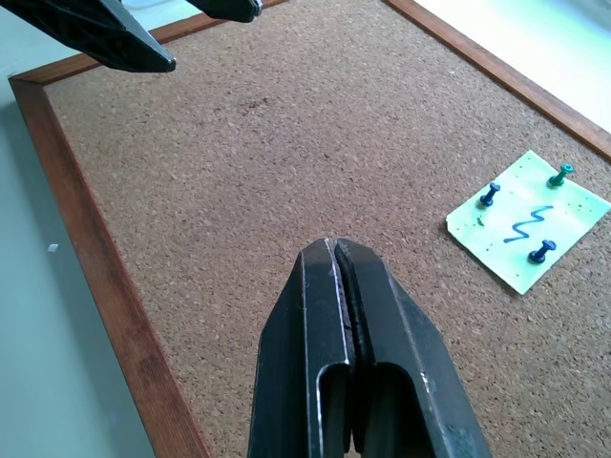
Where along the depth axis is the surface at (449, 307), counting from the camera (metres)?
Its depth is about 0.173 metres.
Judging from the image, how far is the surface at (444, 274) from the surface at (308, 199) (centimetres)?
Looks like 7.9 centimetres.
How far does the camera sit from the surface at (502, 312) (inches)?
It's 6.8 inches away.
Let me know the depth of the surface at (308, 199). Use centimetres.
Somewhere near 20.6 centimetres.
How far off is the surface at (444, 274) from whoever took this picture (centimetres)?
The camera is 18.2 centimetres from the surface at (444, 274).
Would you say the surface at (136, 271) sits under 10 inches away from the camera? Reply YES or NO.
YES.
